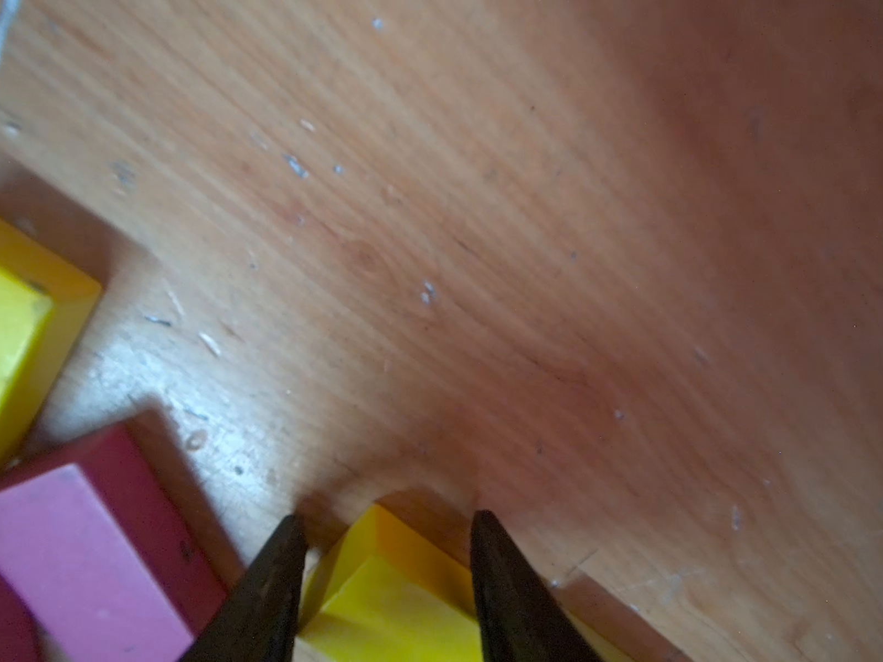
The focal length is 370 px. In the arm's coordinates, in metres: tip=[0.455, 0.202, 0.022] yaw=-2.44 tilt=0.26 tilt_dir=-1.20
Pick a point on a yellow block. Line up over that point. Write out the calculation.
Yellow block: at (388, 598)
Spot straight below the gripper: (393, 537)
Gap right in the image ≈ -0.002 m
Gap up in the image ≈ -0.004 m
Image right, in the arm's axes = (cos(yaw), sin(yaw)) = (cos(-2.44), sin(-2.44)) = (-0.764, -0.645)
Image up, in the arm's axes = (-sin(yaw), cos(yaw)) = (0.645, -0.764)
Move = gap right × image right + gap up × image up = -0.002 × (-0.764, -0.645) + (-0.004) × (0.645, -0.764) = (-0.001, 0.004) m
Target = tip + move = (0.455, 0.202) + (-0.001, 0.004) = (0.454, 0.206) m
Distance to move = √((-0.001)² + 0.004²) = 0.004 m
Already lined up (within 0.02 m)? 0.004 < 0.02, so yes
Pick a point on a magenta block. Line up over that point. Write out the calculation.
Magenta block: at (79, 529)
Spot straight below the gripper: (393, 537)
Gap right in the image ≈ -0.067 m
Gap up in the image ≈ 0.015 m
Image right, in the arm's axes = (cos(yaw), sin(yaw)) = (cos(-2.44), sin(-2.44)) = (-0.764, -0.645)
Image up, in the arm's axes = (-sin(yaw), cos(yaw)) = (0.645, -0.764)
Move = gap right × image right + gap up × image up = -0.067 × (-0.764, -0.645) + 0.015 × (0.645, -0.764) = (0.061, 0.032) m
Target = tip + move = (0.455, 0.202) + (0.061, 0.032) = (0.516, 0.234) m
Distance to move = √(0.061² + 0.032²) = 0.069 m
Already lined up (within 0.02 m)? 0.069 ≥ 0.02, so no
